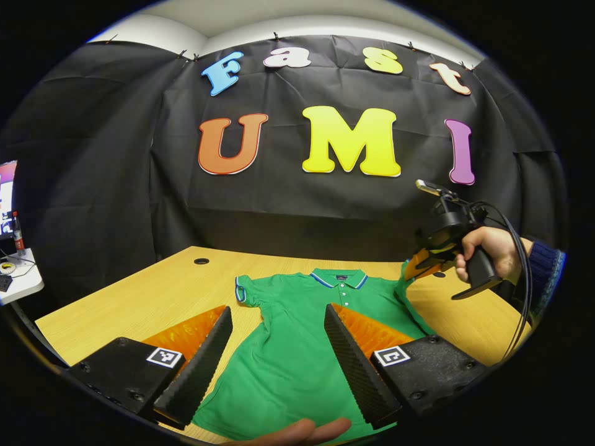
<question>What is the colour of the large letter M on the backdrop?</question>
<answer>Yellow</answer>
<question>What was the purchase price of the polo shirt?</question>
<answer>The purchase price of the shirt cannot be determined from the photo.</answer>
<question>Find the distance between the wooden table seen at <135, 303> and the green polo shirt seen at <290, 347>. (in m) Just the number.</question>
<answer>0.350</answer>
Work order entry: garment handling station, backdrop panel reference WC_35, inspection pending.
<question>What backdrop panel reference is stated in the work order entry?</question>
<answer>WC_35</answer>
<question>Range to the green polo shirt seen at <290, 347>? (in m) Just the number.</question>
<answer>0.257</answer>
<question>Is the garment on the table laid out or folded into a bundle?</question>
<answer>The garment is laid out across the table.</answer>
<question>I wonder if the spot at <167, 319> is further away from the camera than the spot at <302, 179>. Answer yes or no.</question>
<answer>No</answer>
